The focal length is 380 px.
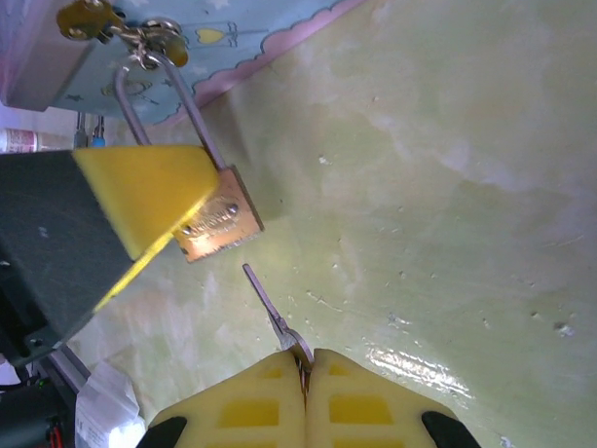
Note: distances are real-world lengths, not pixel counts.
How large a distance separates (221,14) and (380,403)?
11.3 cm

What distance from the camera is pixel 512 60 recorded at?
88 millimetres

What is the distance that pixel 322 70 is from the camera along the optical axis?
0.129 metres

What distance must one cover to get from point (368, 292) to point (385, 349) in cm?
1.7

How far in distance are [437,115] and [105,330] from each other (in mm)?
287

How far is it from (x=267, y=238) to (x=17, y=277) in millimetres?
82

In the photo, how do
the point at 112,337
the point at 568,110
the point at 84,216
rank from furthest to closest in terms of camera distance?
1. the point at 112,337
2. the point at 84,216
3. the point at 568,110

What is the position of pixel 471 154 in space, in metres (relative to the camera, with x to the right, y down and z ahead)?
(0.043, -0.017, 0.095)

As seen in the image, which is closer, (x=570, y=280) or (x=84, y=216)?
(x=570, y=280)

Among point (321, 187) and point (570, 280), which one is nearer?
point (570, 280)

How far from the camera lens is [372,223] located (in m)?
0.116

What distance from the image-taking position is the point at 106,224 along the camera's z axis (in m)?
0.106

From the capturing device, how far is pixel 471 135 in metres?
0.094

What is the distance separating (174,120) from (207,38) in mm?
83

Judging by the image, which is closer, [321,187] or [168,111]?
[321,187]

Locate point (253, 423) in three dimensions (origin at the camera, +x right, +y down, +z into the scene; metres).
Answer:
(-0.008, 0.037, 0.070)

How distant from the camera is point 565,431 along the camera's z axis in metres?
0.082

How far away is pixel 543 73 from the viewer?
0.083 metres

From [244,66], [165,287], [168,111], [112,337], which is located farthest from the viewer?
[112,337]

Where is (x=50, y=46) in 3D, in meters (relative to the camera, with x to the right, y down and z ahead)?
(-0.078, -0.056, 0.118)

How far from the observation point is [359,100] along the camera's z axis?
119mm

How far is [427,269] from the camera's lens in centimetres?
10.4
